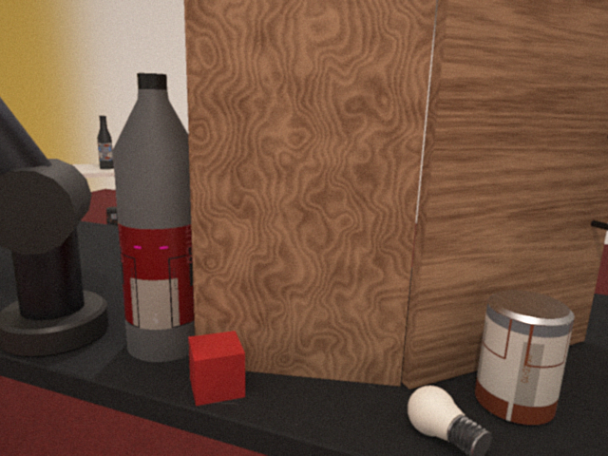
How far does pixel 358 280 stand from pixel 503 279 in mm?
163

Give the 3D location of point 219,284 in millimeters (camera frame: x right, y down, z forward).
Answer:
(-89, 59, 496)

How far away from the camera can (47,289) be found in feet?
1.759

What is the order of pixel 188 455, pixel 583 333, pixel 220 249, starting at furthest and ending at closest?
pixel 188 455 > pixel 583 333 > pixel 220 249

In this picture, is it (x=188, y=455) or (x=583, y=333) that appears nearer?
(x=583, y=333)

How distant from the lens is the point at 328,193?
1.498 ft

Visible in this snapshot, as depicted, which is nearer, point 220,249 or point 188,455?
point 220,249

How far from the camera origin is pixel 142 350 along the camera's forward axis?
529 millimetres

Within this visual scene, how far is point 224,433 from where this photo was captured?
447 millimetres

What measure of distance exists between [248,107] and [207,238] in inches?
5.46

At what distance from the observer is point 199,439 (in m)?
1.762

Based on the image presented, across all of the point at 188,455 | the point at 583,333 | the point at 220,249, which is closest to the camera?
the point at 220,249

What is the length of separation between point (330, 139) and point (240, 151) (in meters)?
0.087

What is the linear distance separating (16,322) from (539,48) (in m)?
0.623

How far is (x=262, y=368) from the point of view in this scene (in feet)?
1.691

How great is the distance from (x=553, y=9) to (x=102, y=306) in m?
0.588

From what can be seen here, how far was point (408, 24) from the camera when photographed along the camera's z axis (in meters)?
0.410

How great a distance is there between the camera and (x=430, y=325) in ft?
1.576

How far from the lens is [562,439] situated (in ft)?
1.405

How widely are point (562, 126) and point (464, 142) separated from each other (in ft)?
0.432

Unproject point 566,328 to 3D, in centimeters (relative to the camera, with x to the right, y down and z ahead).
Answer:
(23.2, 8.8, 41.9)

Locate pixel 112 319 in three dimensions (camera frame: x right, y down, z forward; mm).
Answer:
(-255, 122, 627)
